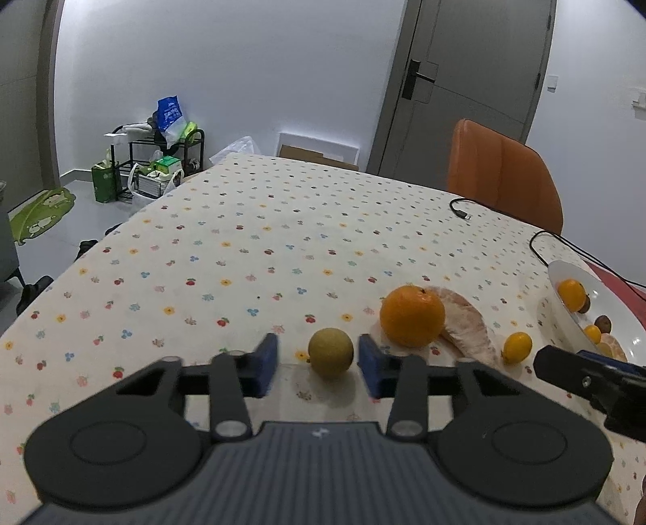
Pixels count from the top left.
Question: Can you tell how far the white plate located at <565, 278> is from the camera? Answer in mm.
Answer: I'd estimate 273 mm.

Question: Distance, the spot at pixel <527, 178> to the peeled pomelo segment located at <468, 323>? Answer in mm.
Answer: 692 mm

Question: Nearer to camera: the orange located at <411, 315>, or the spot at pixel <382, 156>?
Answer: The orange located at <411, 315> is closer.

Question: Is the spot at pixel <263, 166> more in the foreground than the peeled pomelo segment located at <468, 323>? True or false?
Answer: false

